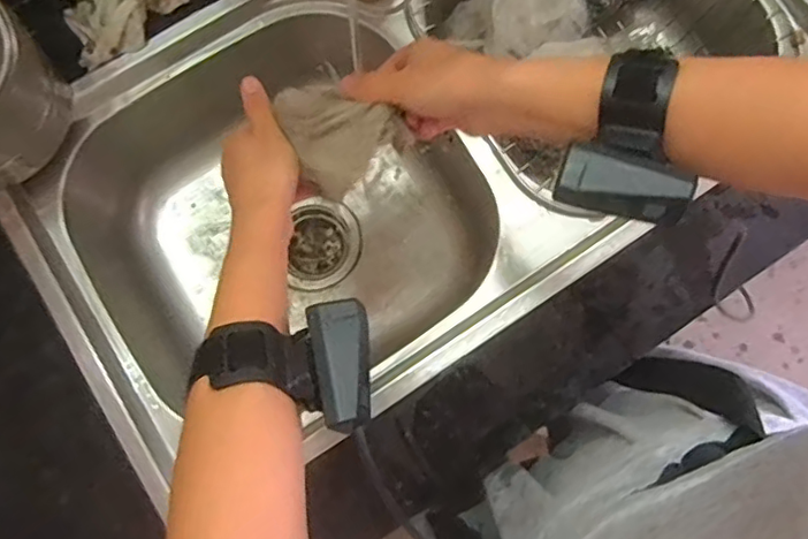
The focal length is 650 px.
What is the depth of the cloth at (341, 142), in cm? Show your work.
Edge pixels: (297, 87), (341, 200)
True size ≈ 8.4 cm
Apparent size = √((341 - 297)² + (200 - 87)²) = 121 px
Distance from the camera = focal length · true size / apparent size = 650 · 8.4 / 121 = 45.1 cm
